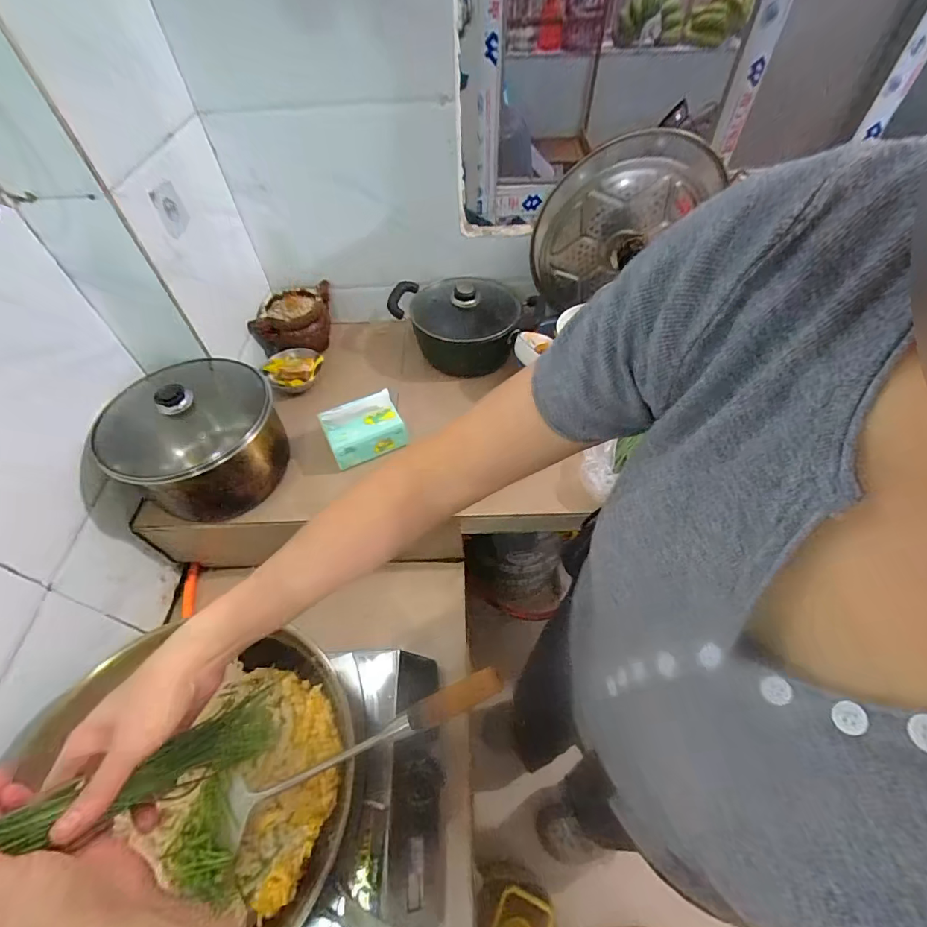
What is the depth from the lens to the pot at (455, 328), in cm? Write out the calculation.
Edge pixels: (388, 311), (523, 311)
Real span across the line of sight ≈ 26.0 cm
Span in the image = 523 − 388 = 135 px
Focal length ≈ 440 px
Distance from the camera = focal length × real span / span in the image = 440 × 26.0 / 135 = 84.7 cm
